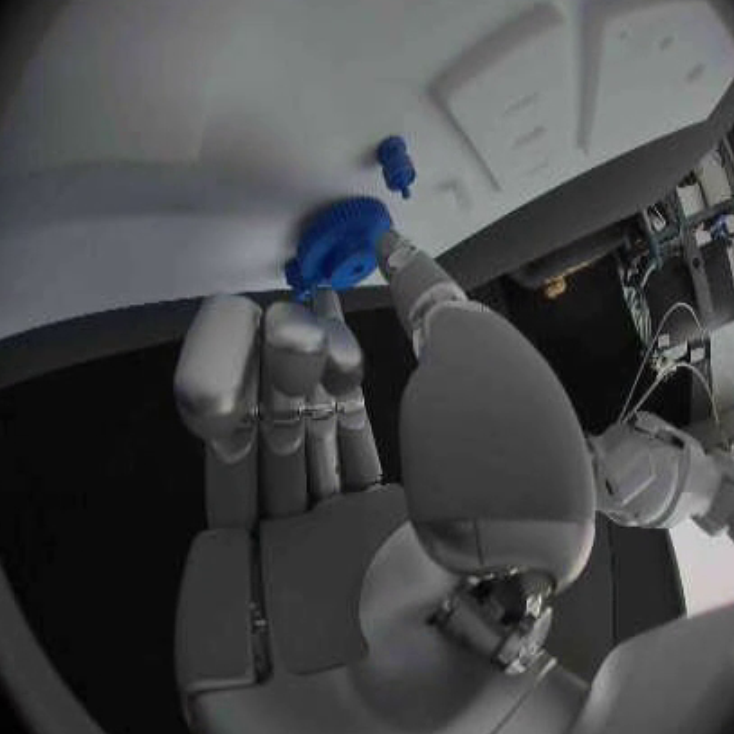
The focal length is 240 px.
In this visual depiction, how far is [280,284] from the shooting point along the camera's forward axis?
179 mm

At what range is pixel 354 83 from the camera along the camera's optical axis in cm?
5.5

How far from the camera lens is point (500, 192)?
141 millimetres

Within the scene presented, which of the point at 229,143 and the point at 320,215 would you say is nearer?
the point at 229,143

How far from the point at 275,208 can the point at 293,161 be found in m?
0.026

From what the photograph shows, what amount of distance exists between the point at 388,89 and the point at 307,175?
0.044 meters

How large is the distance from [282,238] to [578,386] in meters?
2.989

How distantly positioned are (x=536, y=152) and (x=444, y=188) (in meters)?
0.058

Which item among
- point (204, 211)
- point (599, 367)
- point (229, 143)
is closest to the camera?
point (229, 143)

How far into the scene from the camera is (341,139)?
76 mm

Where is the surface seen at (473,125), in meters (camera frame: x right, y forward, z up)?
(0.042, 0.073, 0.078)

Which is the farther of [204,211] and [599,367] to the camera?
[599,367]

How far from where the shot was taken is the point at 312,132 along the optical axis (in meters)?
0.069

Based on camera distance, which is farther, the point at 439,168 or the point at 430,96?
the point at 439,168

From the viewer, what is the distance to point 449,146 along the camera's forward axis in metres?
0.092

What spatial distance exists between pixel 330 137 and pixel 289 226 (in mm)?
53

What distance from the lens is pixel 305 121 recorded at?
0.064m

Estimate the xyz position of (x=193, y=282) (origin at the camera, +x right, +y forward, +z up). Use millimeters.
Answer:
(-107, 125, 40)

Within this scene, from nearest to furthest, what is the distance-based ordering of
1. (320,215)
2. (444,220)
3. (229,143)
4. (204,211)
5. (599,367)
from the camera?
1. (229,143)
2. (204,211)
3. (320,215)
4. (444,220)
5. (599,367)

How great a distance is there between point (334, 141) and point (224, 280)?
106 millimetres

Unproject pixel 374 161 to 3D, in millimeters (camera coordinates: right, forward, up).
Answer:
(2, 92, 73)

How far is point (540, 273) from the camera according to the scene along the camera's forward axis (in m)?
1.006

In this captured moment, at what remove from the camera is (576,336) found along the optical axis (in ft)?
6.397
